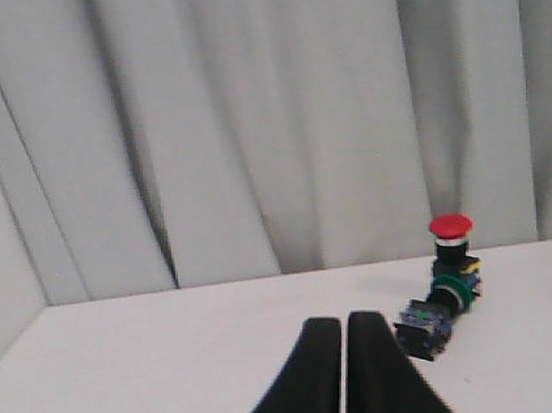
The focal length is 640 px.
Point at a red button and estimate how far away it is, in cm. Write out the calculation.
Location: (448, 226)
Endpoints: (429, 229), (472, 223)
Apparent size = sqrt((472 - 429)^2 + (229 - 223)^2) = 43 px
True size ≈ 3.8 cm
Distance from the camera = focal length * true size / apparent size = 640 * 3.8 / 43 = 56.6 cm
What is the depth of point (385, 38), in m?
0.592
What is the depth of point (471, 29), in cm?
57.8
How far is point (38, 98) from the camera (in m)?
0.611
